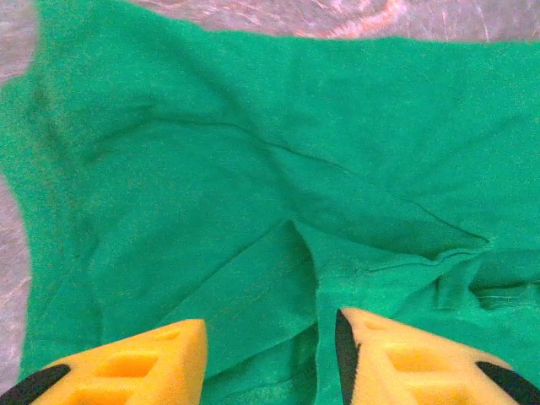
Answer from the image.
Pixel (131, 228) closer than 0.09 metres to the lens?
no
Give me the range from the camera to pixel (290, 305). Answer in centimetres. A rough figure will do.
16 centimetres
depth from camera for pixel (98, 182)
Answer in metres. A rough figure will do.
0.16 metres
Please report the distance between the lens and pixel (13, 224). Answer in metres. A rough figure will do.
0.16 metres
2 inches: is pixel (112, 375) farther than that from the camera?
yes
